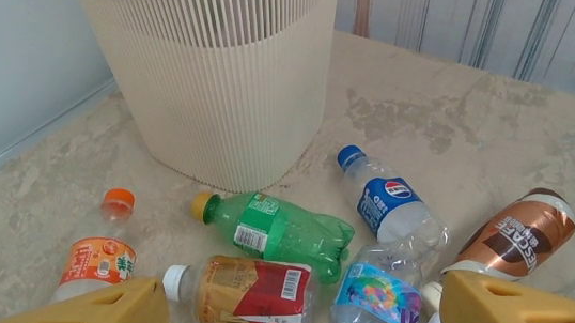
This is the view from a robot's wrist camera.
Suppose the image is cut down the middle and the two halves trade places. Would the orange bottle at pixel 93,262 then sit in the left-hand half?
no
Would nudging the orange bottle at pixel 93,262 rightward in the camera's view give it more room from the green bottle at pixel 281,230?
no
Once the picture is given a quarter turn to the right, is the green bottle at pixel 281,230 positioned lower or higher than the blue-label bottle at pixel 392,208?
higher
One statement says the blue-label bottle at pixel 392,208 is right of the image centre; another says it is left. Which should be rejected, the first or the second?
the second
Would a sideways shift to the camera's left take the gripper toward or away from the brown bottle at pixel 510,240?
away from
